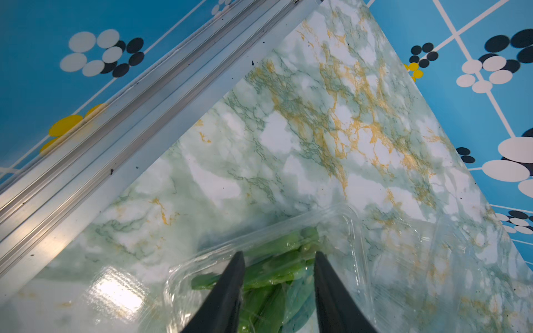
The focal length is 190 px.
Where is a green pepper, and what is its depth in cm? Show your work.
Position in the image: (269, 323)
Endpoints: (264, 306), (283, 315)
Apparent size = √((283 - 264)² + (315 - 306)²) = 21 px
Actual size ≈ 2.0 cm
Depth = focal length · actual size / apparent size = 190 · 2.0 / 21 = 18.1 cm
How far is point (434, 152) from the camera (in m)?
0.33
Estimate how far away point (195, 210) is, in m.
0.19
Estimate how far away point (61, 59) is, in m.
0.13
